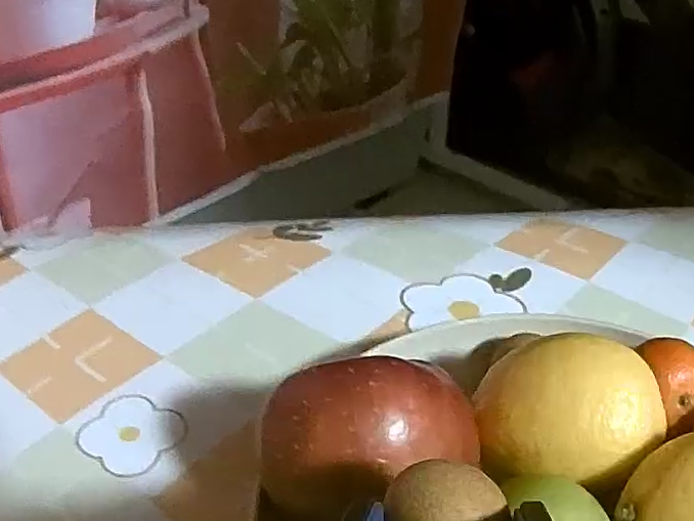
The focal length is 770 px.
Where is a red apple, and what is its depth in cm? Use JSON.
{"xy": [342, 428], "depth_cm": 20.6}
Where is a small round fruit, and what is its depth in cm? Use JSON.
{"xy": [444, 511], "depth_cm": 15.1}
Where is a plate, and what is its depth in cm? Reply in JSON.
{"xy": [449, 344], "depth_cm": 29.5}
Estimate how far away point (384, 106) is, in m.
1.18
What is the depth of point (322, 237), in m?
0.40
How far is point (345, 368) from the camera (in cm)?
21.5
